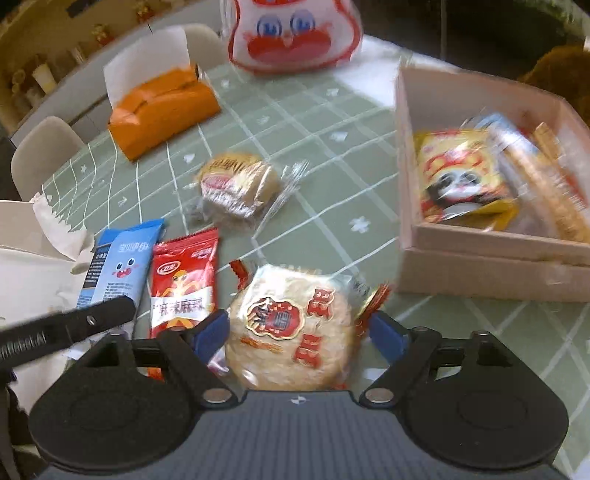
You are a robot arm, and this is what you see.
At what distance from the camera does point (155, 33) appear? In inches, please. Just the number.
9.6
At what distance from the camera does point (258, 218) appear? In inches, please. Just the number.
8.6
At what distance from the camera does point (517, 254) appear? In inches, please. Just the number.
4.1
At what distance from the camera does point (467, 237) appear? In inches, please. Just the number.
4.2
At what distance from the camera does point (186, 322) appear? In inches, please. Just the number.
6.8
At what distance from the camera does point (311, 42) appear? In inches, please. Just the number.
12.2
